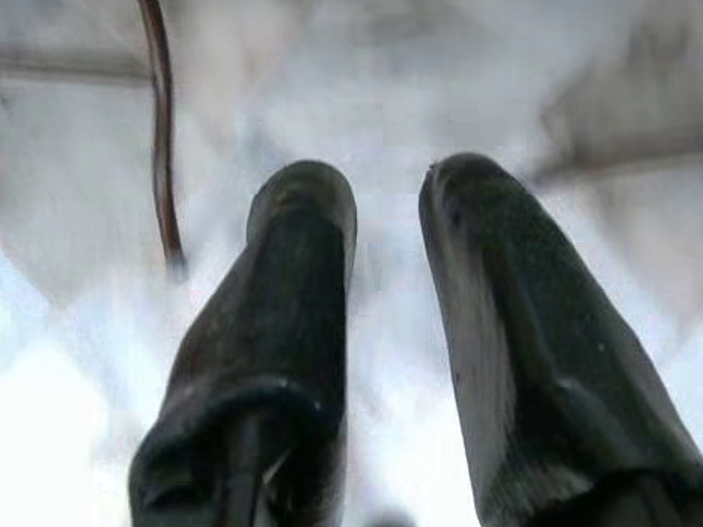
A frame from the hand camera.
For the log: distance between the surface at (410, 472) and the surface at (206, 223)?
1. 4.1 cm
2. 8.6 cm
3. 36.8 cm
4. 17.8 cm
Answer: 3
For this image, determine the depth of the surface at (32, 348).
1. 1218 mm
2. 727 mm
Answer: 2
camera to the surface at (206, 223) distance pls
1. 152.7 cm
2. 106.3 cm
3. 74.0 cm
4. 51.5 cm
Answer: 3
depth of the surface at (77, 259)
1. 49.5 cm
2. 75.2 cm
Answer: 2
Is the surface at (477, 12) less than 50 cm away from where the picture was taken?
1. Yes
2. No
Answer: 2
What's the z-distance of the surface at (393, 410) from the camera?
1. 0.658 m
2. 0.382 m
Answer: 1
